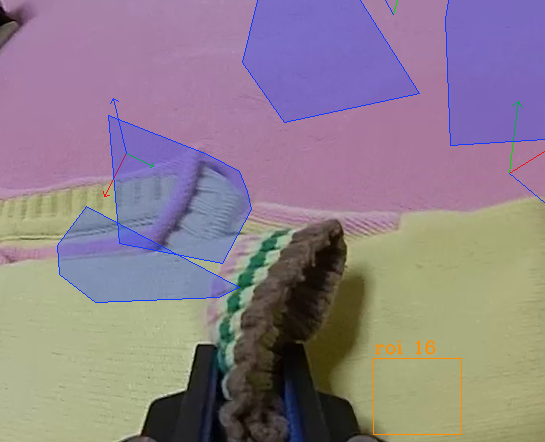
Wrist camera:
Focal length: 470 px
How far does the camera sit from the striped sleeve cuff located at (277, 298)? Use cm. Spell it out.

Eleven centimetres

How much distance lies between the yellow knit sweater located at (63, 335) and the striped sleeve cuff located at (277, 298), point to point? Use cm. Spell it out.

Nine centimetres

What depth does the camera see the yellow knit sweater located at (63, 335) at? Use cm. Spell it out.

Fifteen centimetres

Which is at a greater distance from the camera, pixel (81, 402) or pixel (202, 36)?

Pixel (202, 36)

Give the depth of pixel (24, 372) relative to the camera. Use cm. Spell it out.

Fifteen centimetres

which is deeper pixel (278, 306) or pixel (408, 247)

Pixel (408, 247)

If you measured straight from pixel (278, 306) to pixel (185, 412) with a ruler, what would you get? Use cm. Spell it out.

Four centimetres

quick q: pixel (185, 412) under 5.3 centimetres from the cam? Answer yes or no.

No

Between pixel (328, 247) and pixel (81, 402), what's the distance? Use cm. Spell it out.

Nine centimetres

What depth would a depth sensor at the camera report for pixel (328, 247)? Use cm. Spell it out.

Thirteen centimetres

